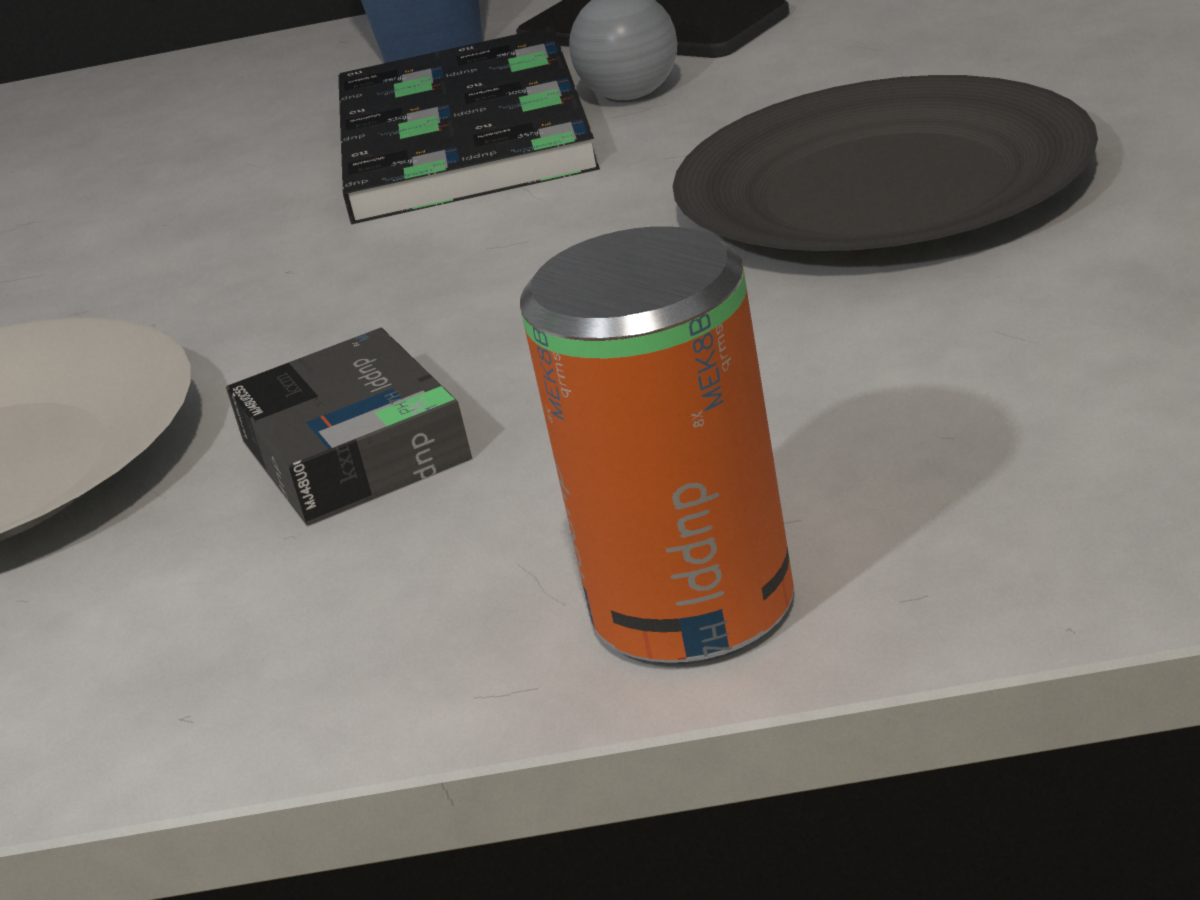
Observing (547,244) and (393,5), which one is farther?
(393,5)

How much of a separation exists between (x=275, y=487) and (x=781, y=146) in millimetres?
315

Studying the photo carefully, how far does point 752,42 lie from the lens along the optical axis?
3.499ft

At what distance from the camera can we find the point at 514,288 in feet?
2.79

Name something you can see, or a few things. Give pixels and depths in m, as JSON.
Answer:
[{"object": "book", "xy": [460, 125], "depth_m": 0.988}, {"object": "plate", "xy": [885, 162], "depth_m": 0.884}]

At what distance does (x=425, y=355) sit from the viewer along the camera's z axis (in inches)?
31.88

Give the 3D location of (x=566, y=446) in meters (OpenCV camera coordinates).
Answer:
(-0.010, -0.001, 0.566)

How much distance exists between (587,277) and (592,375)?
0.03m

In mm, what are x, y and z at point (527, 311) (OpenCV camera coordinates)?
(-21, -40, 554)

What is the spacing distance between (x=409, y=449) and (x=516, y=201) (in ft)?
0.83

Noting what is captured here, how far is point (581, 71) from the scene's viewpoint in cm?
100.5

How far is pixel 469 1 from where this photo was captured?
1115 mm

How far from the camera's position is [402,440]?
27.98 inches

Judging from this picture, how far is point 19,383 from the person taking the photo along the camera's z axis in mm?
838

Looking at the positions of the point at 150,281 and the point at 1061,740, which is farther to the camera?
the point at 150,281

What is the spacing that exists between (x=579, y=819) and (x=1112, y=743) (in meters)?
1.09

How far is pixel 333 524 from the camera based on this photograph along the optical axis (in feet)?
2.31

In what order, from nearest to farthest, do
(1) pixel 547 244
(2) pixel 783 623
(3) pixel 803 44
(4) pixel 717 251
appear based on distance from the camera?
(4) pixel 717 251
(2) pixel 783 623
(1) pixel 547 244
(3) pixel 803 44
